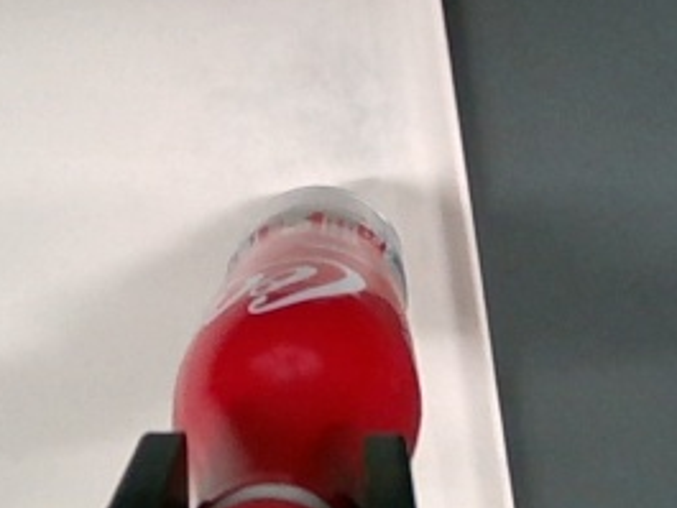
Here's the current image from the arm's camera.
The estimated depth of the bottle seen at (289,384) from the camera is 18.0cm.
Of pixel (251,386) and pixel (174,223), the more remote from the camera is pixel (174,223).
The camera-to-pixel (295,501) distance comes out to 14.5cm.
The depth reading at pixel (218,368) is 18.6cm.
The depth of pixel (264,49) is 31.8cm.
